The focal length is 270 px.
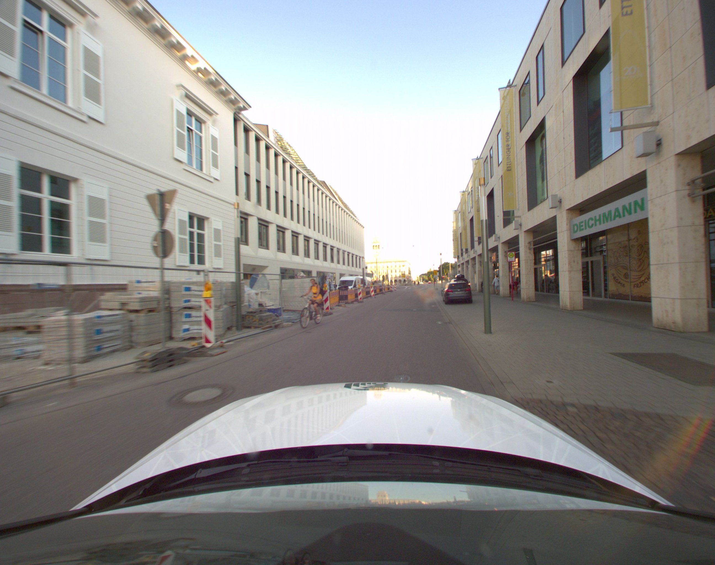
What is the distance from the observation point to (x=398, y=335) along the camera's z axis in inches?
304

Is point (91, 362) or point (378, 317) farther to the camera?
point (378, 317)

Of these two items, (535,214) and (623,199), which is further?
(535,214)

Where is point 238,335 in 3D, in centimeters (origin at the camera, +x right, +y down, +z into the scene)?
(-379, 165, 820)

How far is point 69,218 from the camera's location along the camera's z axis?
9.21 m

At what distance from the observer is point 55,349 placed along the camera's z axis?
5.62 metres

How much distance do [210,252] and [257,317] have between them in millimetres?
7363

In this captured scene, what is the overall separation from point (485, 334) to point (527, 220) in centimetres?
1143

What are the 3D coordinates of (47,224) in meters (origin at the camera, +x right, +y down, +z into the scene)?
(-10.06, -1.78, 8.53)

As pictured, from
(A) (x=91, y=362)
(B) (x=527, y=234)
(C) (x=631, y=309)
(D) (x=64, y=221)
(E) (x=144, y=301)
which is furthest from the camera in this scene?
(B) (x=527, y=234)

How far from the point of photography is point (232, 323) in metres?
9.60

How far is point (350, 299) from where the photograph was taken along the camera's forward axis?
21.9 meters

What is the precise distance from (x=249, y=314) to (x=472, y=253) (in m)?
31.2

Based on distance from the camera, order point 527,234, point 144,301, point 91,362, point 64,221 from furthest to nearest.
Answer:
point 527,234 → point 64,221 → point 144,301 → point 91,362

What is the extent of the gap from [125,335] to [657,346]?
1184 centimetres

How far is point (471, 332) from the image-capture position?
310 inches

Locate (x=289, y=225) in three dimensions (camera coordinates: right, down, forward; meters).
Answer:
(-6.65, -4.96, 24.31)

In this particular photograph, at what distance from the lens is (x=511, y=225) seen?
735 inches

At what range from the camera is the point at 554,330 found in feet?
24.7

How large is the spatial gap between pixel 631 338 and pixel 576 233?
20.4 feet

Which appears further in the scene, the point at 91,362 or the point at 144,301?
the point at 144,301

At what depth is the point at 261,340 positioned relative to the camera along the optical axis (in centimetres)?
742

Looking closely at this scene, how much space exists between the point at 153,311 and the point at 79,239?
482 cm
